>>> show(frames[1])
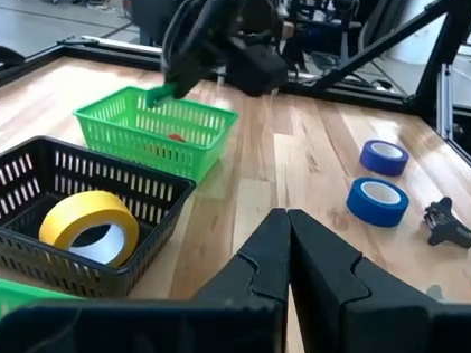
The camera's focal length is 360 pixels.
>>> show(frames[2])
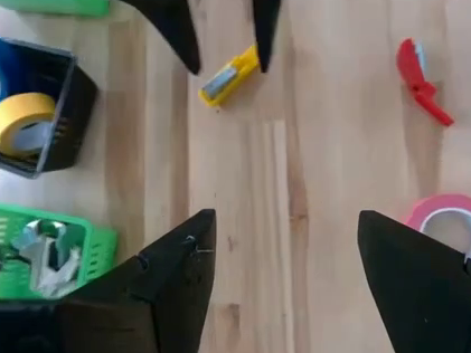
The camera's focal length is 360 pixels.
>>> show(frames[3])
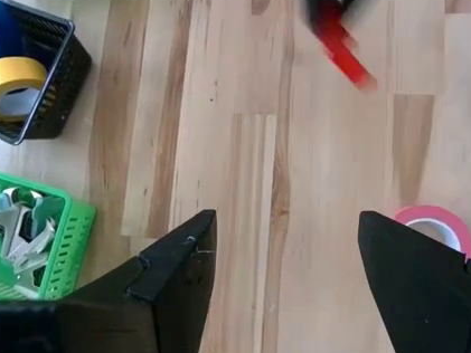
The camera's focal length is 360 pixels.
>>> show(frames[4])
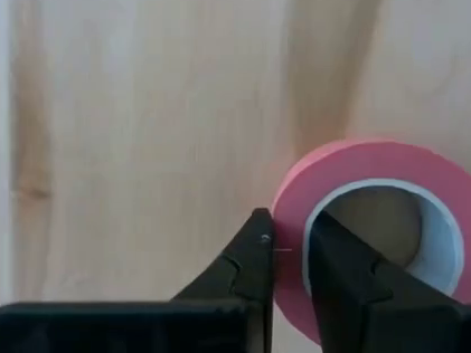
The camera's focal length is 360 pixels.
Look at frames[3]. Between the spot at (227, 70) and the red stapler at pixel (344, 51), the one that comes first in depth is the red stapler at pixel (344, 51).
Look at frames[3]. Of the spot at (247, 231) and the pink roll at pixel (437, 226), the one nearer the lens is the pink roll at pixel (437, 226).
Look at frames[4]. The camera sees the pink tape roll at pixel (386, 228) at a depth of 0.114 m.
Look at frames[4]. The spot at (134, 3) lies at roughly 0.116 m from the camera.
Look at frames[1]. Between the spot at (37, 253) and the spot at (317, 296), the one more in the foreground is the spot at (317, 296).
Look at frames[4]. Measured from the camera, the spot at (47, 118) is 0.125 m away.
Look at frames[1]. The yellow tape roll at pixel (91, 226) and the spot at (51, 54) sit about 0.577 m from each other.
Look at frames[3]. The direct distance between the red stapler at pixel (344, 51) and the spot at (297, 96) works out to 0.087 m.
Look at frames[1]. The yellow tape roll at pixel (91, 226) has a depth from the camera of 0.259 m.
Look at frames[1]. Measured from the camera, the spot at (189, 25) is 0.275 m away.
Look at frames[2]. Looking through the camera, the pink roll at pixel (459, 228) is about 0.259 m away.
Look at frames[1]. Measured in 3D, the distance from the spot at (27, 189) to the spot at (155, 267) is 0.142 m.
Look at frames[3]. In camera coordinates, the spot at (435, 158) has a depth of 0.273 m.
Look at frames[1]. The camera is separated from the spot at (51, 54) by 0.703 m.
